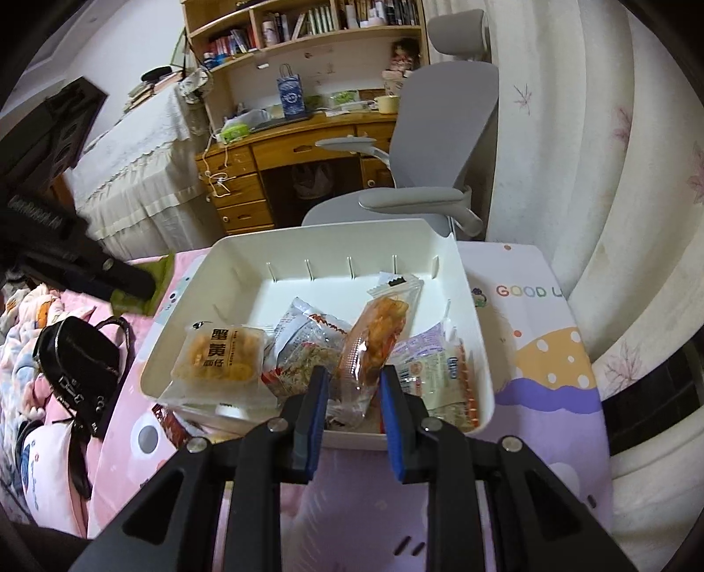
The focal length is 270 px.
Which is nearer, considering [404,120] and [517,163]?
[517,163]

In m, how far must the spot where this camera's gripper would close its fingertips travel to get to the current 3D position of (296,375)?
0.11

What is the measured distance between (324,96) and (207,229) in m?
1.04

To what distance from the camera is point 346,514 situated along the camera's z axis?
0.601 feet

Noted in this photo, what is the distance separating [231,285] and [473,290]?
1.122ft

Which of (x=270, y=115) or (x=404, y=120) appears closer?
(x=404, y=120)

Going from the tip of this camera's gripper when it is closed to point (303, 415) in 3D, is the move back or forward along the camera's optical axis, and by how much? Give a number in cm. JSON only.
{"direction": "back", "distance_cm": 4.9}

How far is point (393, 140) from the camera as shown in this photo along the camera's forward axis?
0.83m

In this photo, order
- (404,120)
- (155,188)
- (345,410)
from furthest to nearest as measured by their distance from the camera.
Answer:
1. (155,188)
2. (404,120)
3. (345,410)

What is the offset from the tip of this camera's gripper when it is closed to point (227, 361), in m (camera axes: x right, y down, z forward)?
(-0.114, 0.016, 0.089)

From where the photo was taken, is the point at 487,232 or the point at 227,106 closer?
the point at 487,232

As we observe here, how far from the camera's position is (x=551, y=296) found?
0.30 metres

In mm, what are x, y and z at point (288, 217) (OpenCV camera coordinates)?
(-378, -502, 1485)

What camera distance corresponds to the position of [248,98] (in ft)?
4.02

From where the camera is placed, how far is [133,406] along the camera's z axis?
0.901ft

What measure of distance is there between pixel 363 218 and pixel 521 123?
586mm

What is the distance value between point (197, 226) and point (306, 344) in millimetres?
1399

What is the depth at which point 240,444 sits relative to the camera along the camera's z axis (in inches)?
2.72

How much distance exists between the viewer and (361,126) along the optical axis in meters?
0.93

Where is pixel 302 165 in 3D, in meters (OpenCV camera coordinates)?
(-0.312, -0.838, 1.471)

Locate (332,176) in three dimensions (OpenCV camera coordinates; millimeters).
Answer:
(-121, -754, 1473)

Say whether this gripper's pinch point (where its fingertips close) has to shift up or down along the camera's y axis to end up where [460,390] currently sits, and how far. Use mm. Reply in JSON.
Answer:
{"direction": "down", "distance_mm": 25}

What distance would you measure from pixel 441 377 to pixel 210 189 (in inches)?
56.77

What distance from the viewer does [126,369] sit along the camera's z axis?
44.7cm

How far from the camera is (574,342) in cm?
25.2

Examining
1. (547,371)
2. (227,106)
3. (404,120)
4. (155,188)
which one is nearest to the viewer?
(547,371)

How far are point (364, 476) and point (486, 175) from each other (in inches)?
26.09
